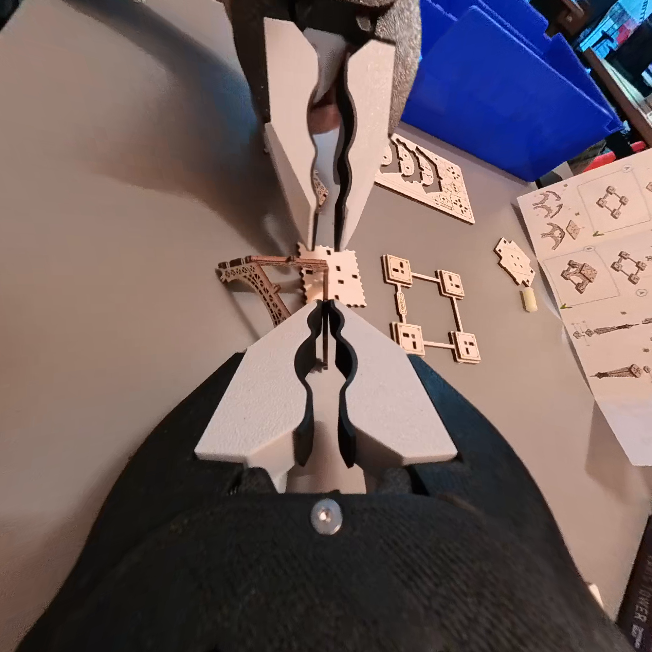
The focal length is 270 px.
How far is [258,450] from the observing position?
0.211 ft

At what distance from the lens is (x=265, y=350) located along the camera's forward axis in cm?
9.6

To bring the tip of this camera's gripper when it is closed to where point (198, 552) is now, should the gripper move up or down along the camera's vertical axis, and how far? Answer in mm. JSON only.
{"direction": "down", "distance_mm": 52}

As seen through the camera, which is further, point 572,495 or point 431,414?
point 572,495

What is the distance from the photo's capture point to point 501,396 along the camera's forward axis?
22.4 centimetres

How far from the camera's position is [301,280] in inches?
7.10

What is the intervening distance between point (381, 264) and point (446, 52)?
0.222 metres

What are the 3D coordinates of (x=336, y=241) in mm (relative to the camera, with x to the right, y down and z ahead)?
(6, -51, 165)

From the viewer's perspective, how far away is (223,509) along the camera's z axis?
0.165 ft

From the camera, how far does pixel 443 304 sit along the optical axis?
235mm

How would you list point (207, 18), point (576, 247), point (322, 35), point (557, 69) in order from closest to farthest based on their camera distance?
point (322, 35), point (207, 18), point (576, 247), point (557, 69)

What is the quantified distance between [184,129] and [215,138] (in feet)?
0.064

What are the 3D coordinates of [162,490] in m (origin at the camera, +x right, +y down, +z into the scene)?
(-0.034, 0.034, 0.057)

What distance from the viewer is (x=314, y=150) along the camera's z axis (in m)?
0.142

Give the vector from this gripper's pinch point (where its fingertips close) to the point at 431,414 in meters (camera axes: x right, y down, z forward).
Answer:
(0.028, 0.038, -0.079)

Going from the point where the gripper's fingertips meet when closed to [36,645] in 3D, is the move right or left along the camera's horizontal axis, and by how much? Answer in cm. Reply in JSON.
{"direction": "left", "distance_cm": 4.2}

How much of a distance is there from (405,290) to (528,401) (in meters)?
0.146

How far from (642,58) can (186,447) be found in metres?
4.987

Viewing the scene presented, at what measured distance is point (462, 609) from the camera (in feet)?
0.131

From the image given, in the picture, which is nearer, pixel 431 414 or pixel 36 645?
pixel 36 645

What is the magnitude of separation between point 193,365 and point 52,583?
0.281ft

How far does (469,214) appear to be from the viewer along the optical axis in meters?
0.304

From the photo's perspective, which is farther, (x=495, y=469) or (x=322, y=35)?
(x=322, y=35)

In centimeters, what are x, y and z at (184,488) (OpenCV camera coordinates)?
(-3.0, 3.4, 5.7)

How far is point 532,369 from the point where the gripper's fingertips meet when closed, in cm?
22.6

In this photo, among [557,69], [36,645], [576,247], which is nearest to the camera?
[36,645]

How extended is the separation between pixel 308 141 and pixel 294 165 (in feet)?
0.045
